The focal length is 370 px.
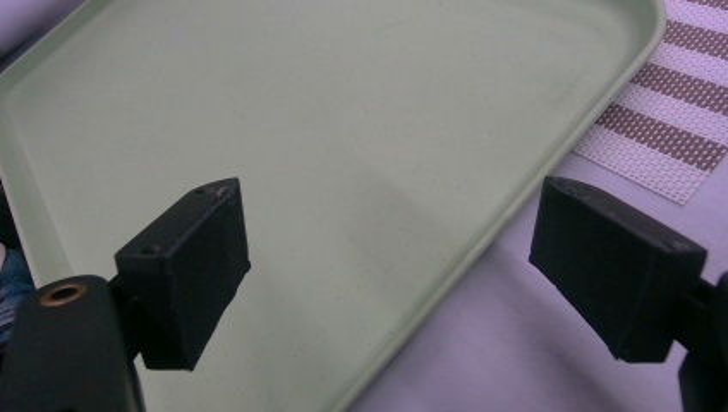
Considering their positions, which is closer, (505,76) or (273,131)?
(505,76)

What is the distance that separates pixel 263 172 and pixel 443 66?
0.314ft

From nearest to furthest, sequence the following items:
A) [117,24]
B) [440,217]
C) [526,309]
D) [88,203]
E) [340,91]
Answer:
[526,309]
[440,217]
[340,91]
[88,203]
[117,24]

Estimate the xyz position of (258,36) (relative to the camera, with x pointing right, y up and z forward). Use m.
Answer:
(-0.064, 0.102, 0.225)

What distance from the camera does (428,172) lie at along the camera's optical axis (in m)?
0.146

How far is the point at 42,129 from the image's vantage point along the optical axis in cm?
25.8

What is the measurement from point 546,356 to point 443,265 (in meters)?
0.040

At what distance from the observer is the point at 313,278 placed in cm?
14.2

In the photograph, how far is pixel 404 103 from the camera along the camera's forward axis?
16.5 centimetres

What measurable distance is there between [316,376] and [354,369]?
13 mm

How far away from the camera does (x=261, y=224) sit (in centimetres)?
16.1

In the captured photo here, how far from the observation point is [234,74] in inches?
8.50

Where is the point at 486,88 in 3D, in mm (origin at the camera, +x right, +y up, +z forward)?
(52, 49, 155)

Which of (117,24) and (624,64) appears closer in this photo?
(624,64)

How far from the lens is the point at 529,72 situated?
0.499 feet

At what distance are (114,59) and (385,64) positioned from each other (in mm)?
219

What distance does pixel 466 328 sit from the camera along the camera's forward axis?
0.390 feet
